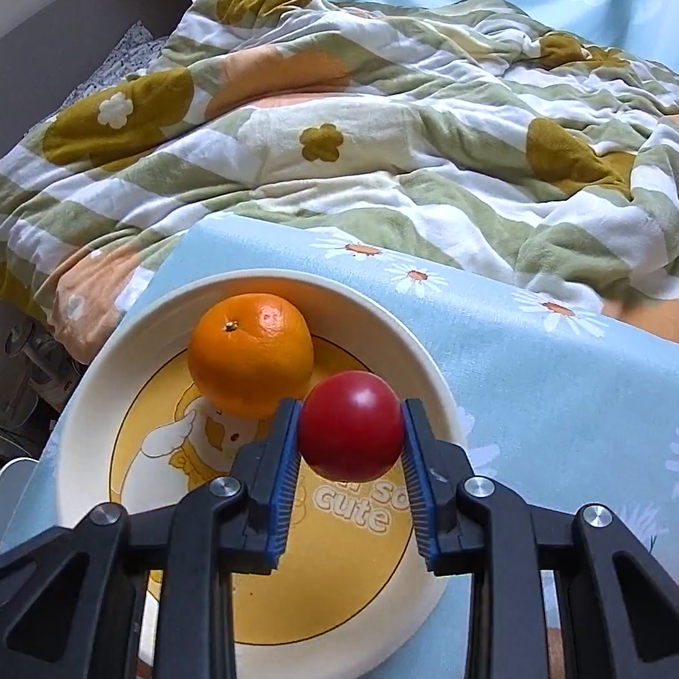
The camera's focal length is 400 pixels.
| the red cherry tomato seen at (351, 420) width estimate | 29 mm |
| closest to lens, the plate seen at (351, 590) or the daisy-print cloth seen at (579, 408) | The plate |
